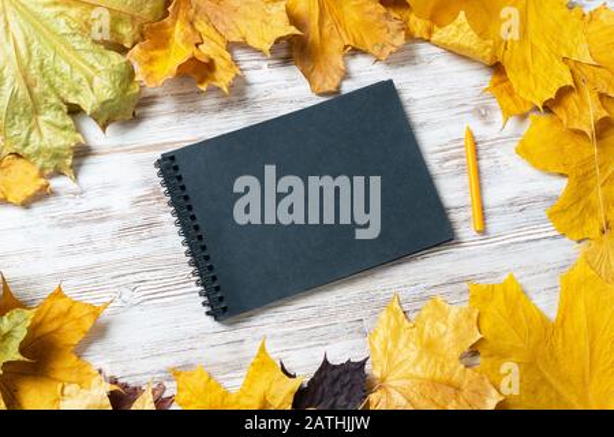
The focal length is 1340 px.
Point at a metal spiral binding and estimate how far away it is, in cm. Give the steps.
Location: (191, 235)
Endpoints: (163, 157), (218, 317)
Size in the image = √((218 − 163)² + (317 − 157)²) = 169 px
Physical size ≈ 14.2 cm
Distance = focal length × physical size / size in the image = 1340 × 14.2 / 169 = 112.6 cm
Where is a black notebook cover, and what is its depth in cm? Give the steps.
Location: (329, 220)
Endpoints: (184, 236), (422, 163)
Size in the image = √((422 − 184)² + (236 − 163)²) = 249 px
Physical size ≈ 21.1 cm
Distance = focal length × physical size / size in the image = 1340 × 21.1 / 249 = 113.6 cm
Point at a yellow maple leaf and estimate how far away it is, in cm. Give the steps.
Location: (427, 361)
Endpoints: (370, 333), (500, 395)
Size in the image = √((500 − 370)² + (395 − 333)²) = 144 px
Physical size ≈ 11.8 cm
Distance = focal length × physical size / size in the image = 1340 × 11.8 / 144 = 109.8 cm
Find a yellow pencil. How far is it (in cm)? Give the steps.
Location: (474, 182)
Endpoints: (467, 126), (480, 232)
Size in the image = √((480 − 467)² + (232 − 126)²) = 107 px
Physical size ≈ 9.2 cm
Distance = focal length × physical size / size in the image = 1340 × 9.2 / 107 = 115.2 cm
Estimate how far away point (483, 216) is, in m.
1.152
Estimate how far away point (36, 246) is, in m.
1.136
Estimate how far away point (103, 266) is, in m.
1.136
